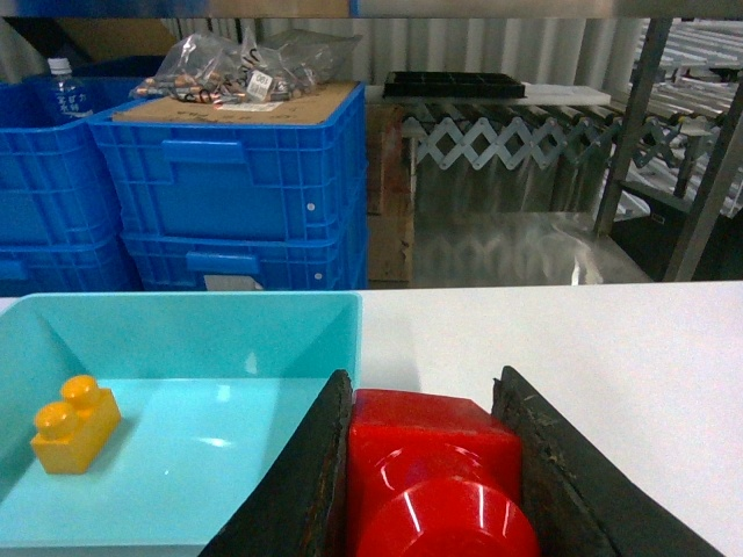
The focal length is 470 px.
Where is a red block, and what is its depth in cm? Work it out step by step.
Pixel: (434, 464)
Opposite edges: (348, 473), (519, 473)
Size in the image = 519 - 348 = 171 px
True size ~ 3.0 cm
Depth = focal length * true size / size in the image = 470 * 3.0 / 171 = 8.2 cm
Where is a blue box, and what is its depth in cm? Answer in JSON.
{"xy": [215, 376], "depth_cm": 47.6}
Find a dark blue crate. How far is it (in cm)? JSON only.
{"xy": [264, 182], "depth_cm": 61.2}
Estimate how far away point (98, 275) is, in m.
0.67
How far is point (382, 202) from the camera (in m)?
1.06
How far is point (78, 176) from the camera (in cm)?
60.4
